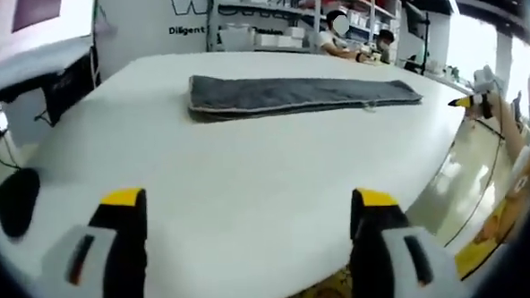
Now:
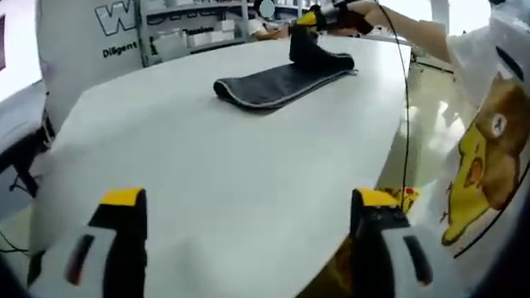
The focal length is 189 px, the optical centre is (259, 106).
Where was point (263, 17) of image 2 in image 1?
[334, 32]
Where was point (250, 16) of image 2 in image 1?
[321, 28]
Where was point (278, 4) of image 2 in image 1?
[351, 22]
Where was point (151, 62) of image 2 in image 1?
[214, 49]
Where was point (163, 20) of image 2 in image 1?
[235, 12]
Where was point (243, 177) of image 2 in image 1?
[235, 181]
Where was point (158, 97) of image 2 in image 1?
hidden
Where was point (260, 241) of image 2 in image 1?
[212, 250]
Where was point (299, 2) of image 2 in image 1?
[372, 25]
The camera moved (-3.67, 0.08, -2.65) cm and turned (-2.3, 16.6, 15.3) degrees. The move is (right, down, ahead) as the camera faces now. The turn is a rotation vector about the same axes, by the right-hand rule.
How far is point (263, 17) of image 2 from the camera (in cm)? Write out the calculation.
Match in image 1: (334, 32)
Lens distortion: too large to triangulate
Estimated depth: about 188.9 cm
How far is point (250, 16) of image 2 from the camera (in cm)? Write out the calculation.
Match in image 1: (321, 28)
Lens distortion: too large to triangulate
Estimated depth: about 332.9 cm
